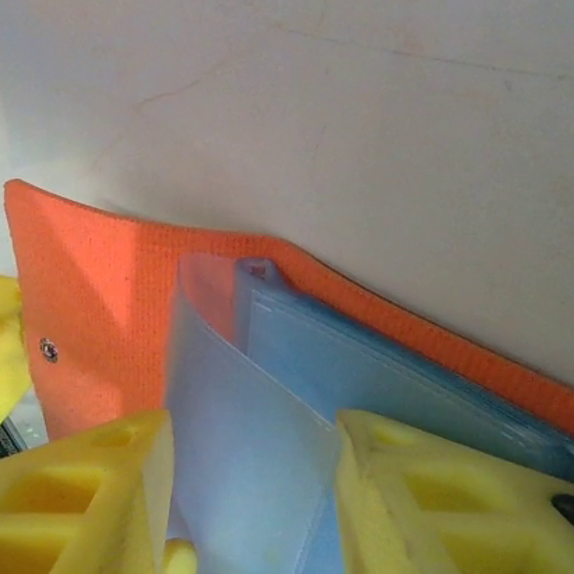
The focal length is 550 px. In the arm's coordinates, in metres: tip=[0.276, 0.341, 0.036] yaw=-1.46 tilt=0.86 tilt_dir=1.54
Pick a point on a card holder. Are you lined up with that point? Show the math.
Card holder: pixel (94, 281)
Going straight down, the gripper lands at: (306, 403)
Offset right in the picture ≈ -0.062 m
Offset up in the picture ≈ 0.006 m
Picture right, in the arm's axes = (cos(yaw), sin(yaw)) = (cos(-1.46), sin(-1.46)) = (0.111, -0.994)
Picture up, in the arm's axes = (-sin(yaw), cos(yaw)) = (0.994, 0.111)
Move = offset right × picture right + offset up × picture up = -0.062 × (0.111, -0.994) + 0.006 × (0.994, 0.111) = (-0.001, 0.062) m
New position = tip + move = (0.276, 0.341) + (-0.001, 0.062) = (0.275, 0.403) m
Length of the move = √((-0.001)² + 0.062²) = 0.062 m
Lined up (within 0.02 m)? 0.062 ≥ 0.02, so no
